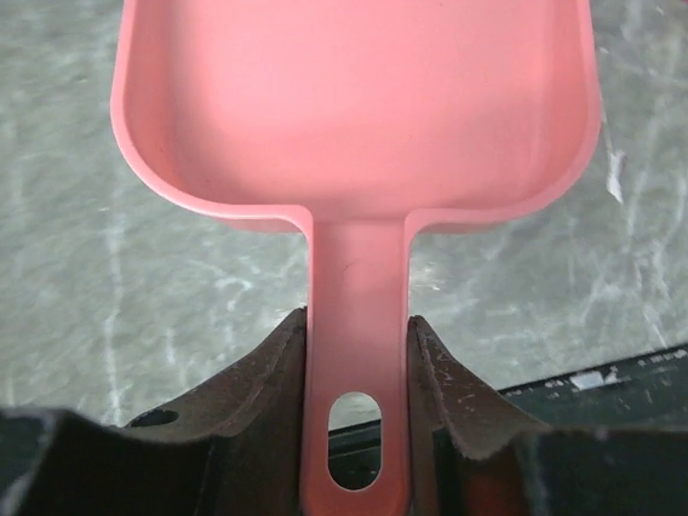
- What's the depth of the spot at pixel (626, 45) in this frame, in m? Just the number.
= 0.289
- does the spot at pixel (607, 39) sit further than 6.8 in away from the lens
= Yes
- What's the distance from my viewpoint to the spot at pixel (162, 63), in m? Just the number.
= 0.166
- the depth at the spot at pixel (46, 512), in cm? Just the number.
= 3.7
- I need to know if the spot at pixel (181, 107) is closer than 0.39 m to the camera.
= Yes
